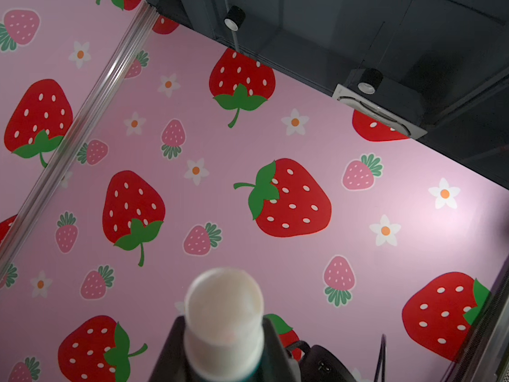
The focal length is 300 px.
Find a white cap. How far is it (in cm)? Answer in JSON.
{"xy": [222, 297], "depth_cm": 6.9}
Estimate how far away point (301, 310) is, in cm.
63.1
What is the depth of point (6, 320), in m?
0.731
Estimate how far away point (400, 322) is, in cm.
60.2
